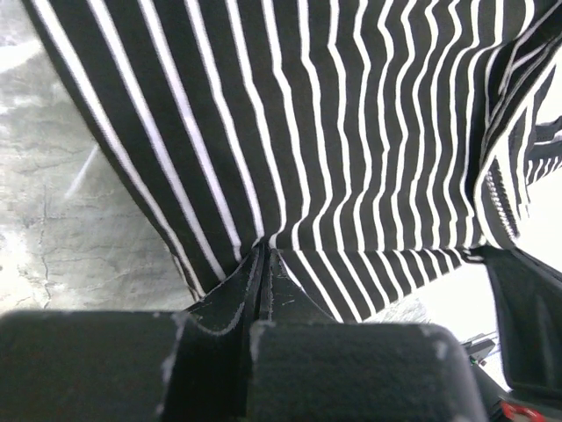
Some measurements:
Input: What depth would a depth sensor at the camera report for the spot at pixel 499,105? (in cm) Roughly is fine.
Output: 16
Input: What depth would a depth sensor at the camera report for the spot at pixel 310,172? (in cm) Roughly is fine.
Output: 14
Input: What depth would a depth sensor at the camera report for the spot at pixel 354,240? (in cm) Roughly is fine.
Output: 17
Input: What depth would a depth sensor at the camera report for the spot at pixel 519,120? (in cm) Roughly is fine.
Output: 16
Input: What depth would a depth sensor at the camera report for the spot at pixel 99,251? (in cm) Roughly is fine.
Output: 12
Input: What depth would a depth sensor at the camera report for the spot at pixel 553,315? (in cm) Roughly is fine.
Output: 18
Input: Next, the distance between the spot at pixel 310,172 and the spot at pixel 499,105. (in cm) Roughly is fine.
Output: 10
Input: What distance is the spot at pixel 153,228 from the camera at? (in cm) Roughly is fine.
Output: 12
